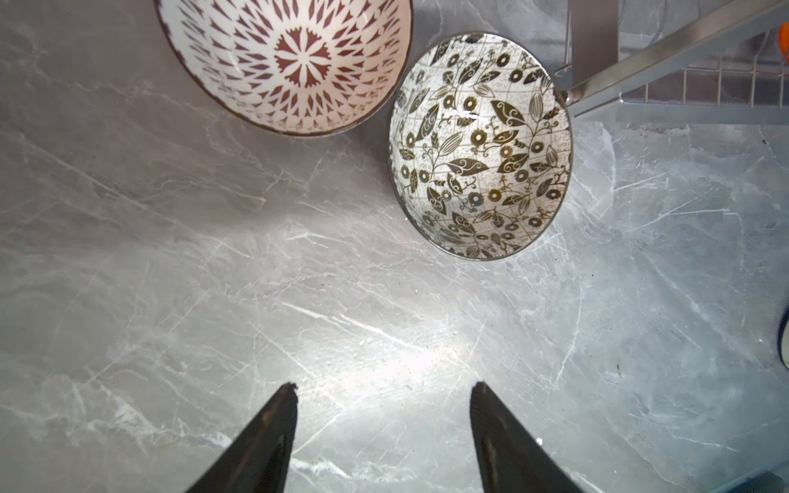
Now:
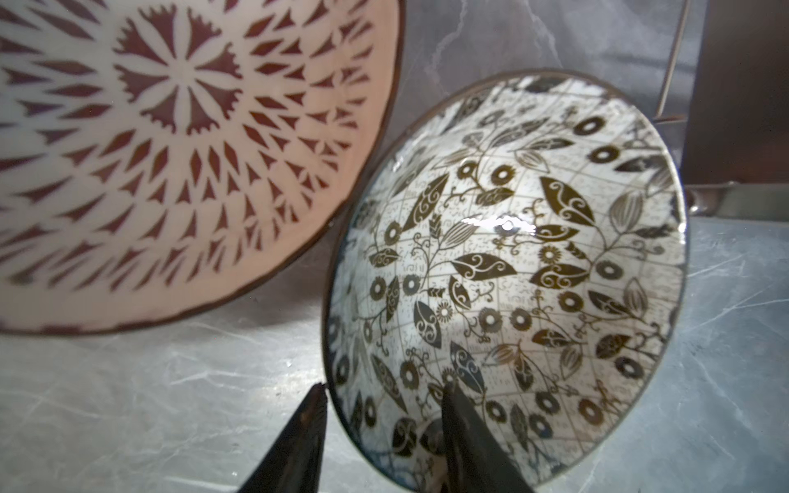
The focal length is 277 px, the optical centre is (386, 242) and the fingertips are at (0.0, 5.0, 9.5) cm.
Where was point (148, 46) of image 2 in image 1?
[288, 46]
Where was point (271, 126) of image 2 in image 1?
[346, 80]
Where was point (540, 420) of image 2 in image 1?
[507, 234]
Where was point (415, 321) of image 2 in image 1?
[428, 198]
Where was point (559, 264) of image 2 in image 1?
[512, 156]
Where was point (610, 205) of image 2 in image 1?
[528, 106]
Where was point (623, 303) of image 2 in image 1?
[546, 162]
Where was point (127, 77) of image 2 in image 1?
[279, 61]
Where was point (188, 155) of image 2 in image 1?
[306, 97]
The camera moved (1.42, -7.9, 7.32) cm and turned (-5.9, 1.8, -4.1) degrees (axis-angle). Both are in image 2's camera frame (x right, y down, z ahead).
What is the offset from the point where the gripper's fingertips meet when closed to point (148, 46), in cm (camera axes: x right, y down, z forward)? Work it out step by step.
In image 1: (288, 46)
Lens distortion: small
With the camera's turn undone = (288, 46) rotated by (5.9, -1.8, 4.1) degrees = (286, -11)
Parallax in x = 286 − 148 = 138 px
Pixels from centre = 286 − 386 = -100 px
Depth = (focal length × move right − pixels from centre × move ahead) / parallax = (277 × 1.42 − (-100) × 7.32) / 138 = (393.34 − (-732)) / 138 = 1125.34 / 138 = 8.2 cm
Right of the camera ≈ -7.1 cm
Down from the camera ≈ -5.5 cm
Offset = (right, down, depth) − fingertips = (-7.1, -5.5, 8.2) − (0.0, 5.0, 9.5) = (-7.1, -10.5, -1.3) cm
Between the fingers? no
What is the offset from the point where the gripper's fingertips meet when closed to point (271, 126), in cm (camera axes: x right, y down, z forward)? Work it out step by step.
In image 1: (346, 80)
Lens distortion: small, but non-square pixels can throw off triangulation
Depth by eye ≈ 8.8 cm
Right of the camera ≈ -3.7 cm
Down from the camera ≈ -3.5 cm
Offset = (right, down, depth) − fingertips = (-3.7, -3.5, 8.8) − (0.0, 5.0, 9.5) = (-3.7, -8.5, -0.7) cm
Between the fingers? no
